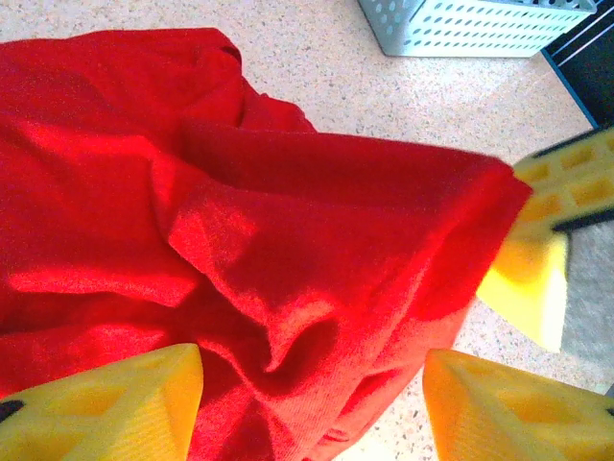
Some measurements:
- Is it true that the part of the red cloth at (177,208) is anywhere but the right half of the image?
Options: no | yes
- yes
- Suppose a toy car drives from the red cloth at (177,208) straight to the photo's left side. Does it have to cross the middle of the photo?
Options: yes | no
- no
